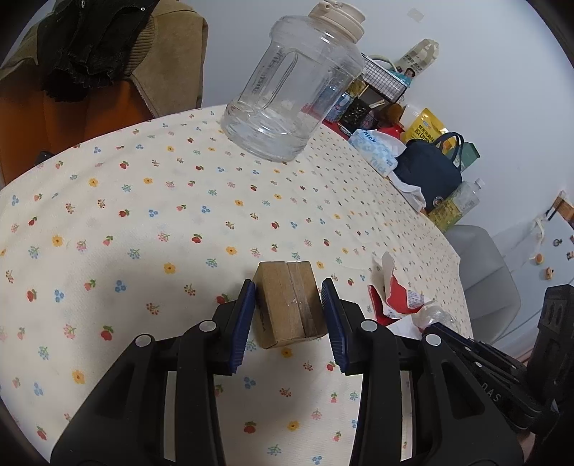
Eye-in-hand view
### Using depth, how far is the surface at <174, 245> from the surface at <152, 183>?
1: 30 millimetres
2: 59 millimetres
3: 219 millimetres
4: 113 millimetres
2

### Straight-line distance, the surface at <124, 200> to the surface at <205, 169>?
1: 314 millimetres
2: 85 millimetres
3: 163 millimetres
2

### Please determine whether the surface at <152, 183> is closer to the camera than the surface at <124, 200>.
1: Yes
2: No
2

### How distant is the surface at <149, 341> from the surface at <407, 146>?
1: 1518 millimetres
2: 804 millimetres
2

### Which of the surface at <174, 245> and the surface at <205, 169> is at the front, depth-wise?
1: the surface at <205, 169>
2: the surface at <174, 245>
2

### Pick the farther one: the surface at <149, 341> or the surface at <245, 155>.
1: the surface at <149, 341>
2: the surface at <245, 155>
2

